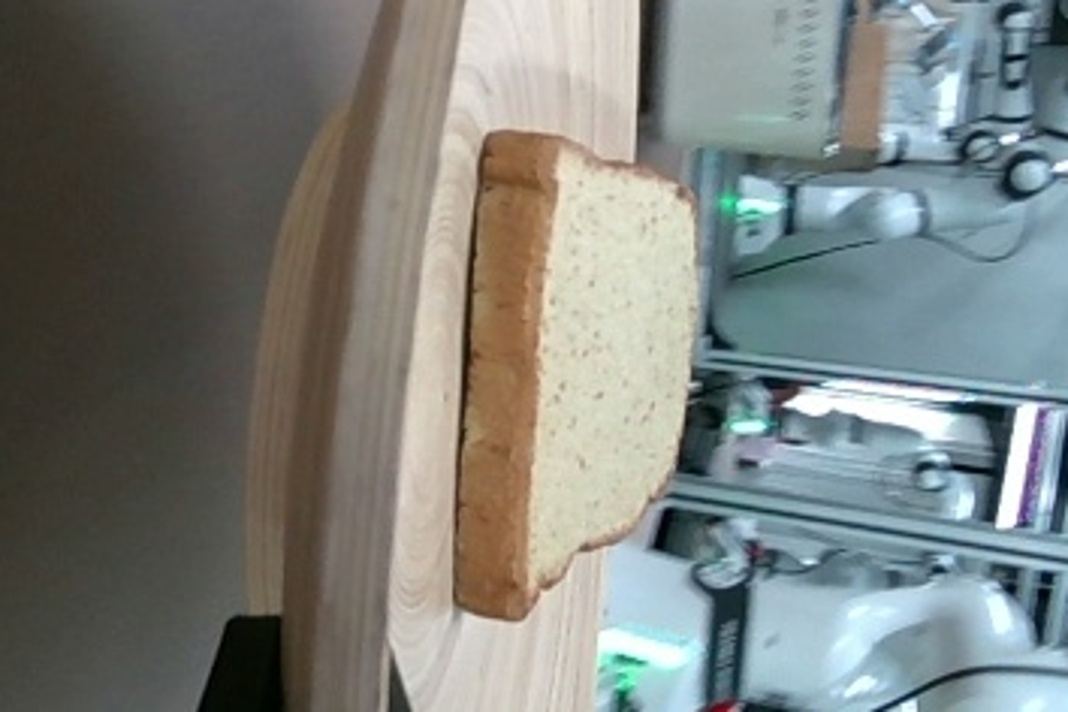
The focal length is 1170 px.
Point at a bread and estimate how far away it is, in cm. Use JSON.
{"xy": [589, 245], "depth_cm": 19.3}
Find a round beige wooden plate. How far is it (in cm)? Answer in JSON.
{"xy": [508, 22], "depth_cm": 22.4}
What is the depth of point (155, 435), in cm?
31.5
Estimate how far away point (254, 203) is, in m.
0.36
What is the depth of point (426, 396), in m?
0.17
